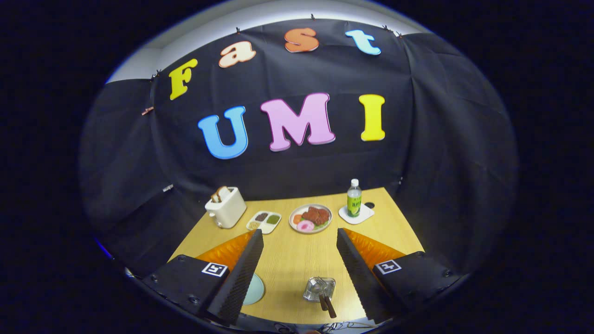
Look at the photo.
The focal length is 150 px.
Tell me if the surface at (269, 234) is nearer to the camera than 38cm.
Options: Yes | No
No
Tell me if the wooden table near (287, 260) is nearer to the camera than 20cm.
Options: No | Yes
No
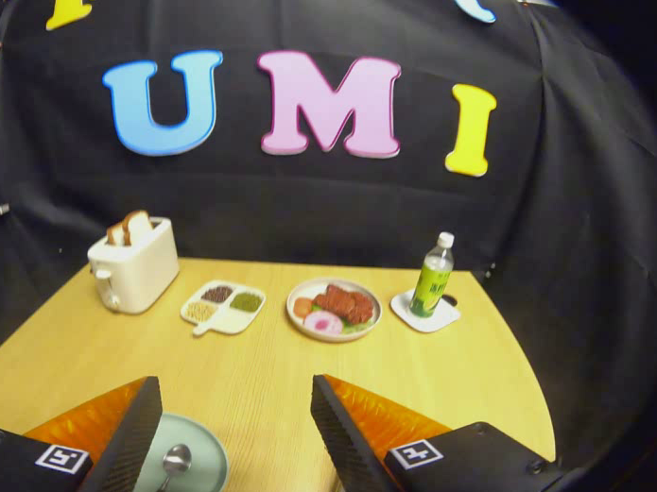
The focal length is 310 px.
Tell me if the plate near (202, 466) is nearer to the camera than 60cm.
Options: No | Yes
Yes
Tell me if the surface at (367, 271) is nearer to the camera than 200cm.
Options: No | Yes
Yes
